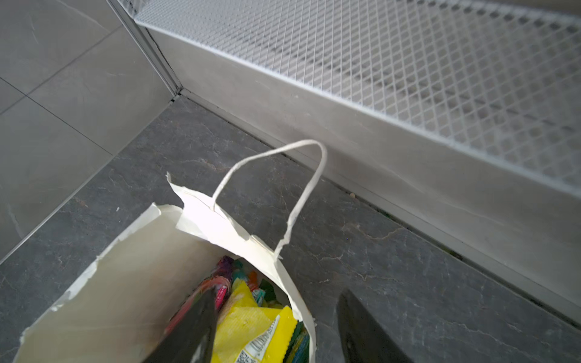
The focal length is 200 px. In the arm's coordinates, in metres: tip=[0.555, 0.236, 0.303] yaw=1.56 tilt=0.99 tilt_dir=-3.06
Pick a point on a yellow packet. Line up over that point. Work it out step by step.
Yellow packet: at (251, 327)
Where the gripper would land: (286, 300)
Gap right in the picture ≈ -0.037 m
Gap up in the picture ≈ -0.018 m
Picture right, in the arm's axes = (cos(yaw), sin(yaw)) = (cos(1.56), sin(1.56)) = (0.011, 1.000)
Picture up, in the arm's axes = (-sin(yaw), cos(yaw)) = (-1.000, 0.011)
Move = gap right × picture right + gap up × picture up = -0.037 × (0.011, 1.000) + (-0.018) × (-1.000, 0.011) = (0.018, -0.037) m
Target = tip + move = (0.555, 0.236) + (0.018, -0.037) = (0.573, 0.199) m
Distance to move = √(0.018² + (-0.037)²) = 0.041 m
Lined up before the move (within 0.02 m)? 0.041 ≥ 0.02, so no
